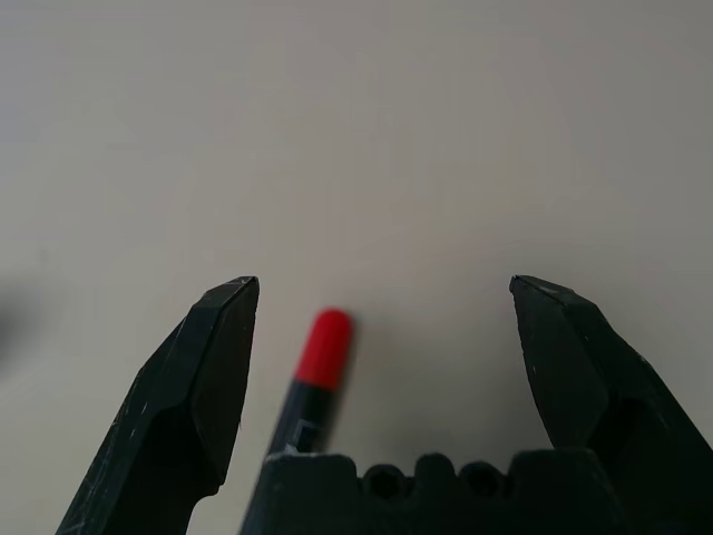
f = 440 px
(1) Would the point at (210, 200) be farther from the viewpoint than the point at (540, 367)?
Solution: Yep
(2) Could you estimate how far the point at (194, 422) is from the camera? In metres, please. Digits only.
Solution: 0.077
(3) The point at (687, 235) and the point at (223, 66): which is further from the camera?
Solution: point at (223, 66)
(4) Straight-line distance, the point at (540, 367) to the point at (223, 66)? In metres, please. Digits only.
Solution: 0.251
(5) 0.1 m: is the point at (668, 194) farther than that from the camera?
Solution: Yep
(6) How far from the camera would you say the point at (341, 271) is? In metres, please. Digits only.
Solution: 0.201
(7) How far is it from the point at (687, 235) over to the point at (668, 194)? In metres, please. Digits only.
Solution: 0.022
(8) What distance is there between the point at (194, 422) and the point at (341, 271)? In metres, please. Digits only.
Solution: 0.129
